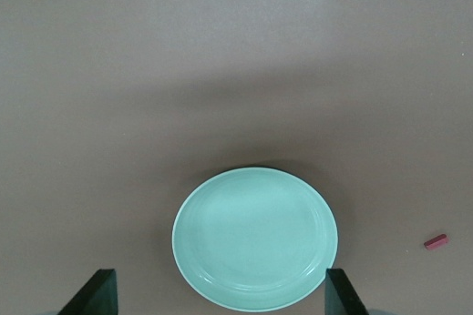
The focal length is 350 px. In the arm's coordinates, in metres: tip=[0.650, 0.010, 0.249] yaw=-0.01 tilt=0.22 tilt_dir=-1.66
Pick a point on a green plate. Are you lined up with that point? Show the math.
Green plate: at (254, 238)
Going straight down, the gripper lands at: (239, 129)
Gap right in the image: about 0.017 m
Gap up in the image: about -0.139 m
Image right, in the arm's axes = (cos(yaw), sin(yaw)) = (cos(-0.01), sin(-0.01)) = (1.000, -0.010)
Image up, in the arm's axes = (-sin(yaw), cos(yaw)) = (0.010, 1.000)
Move = gap right * image right + gap up * image up = 0.017 * (1.000, -0.010) + (-0.139) * (0.010, 1.000) = (0.016, -0.139) m
Target = tip + move = (0.650, 0.010) + (0.016, -0.139) = (0.666, -0.129) m
Distance to move = sqrt(0.016^2 + (-0.139)^2) = 0.140 m
Lined up (within 0.02 m)? 0.140 >= 0.02, so no
